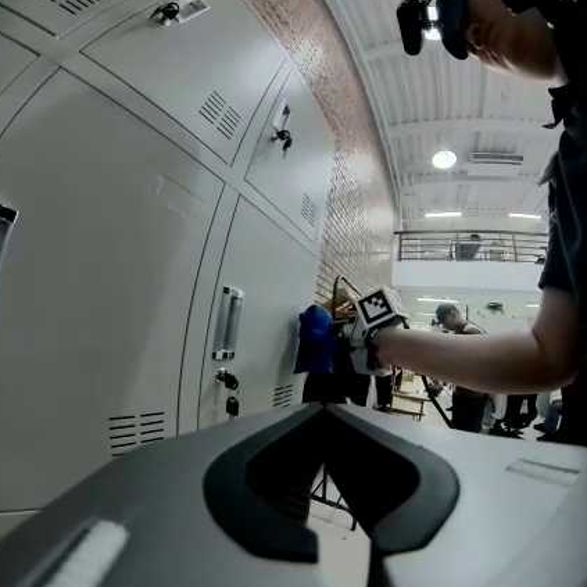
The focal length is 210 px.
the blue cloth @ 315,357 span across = 7 cm
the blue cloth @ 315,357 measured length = 14 cm
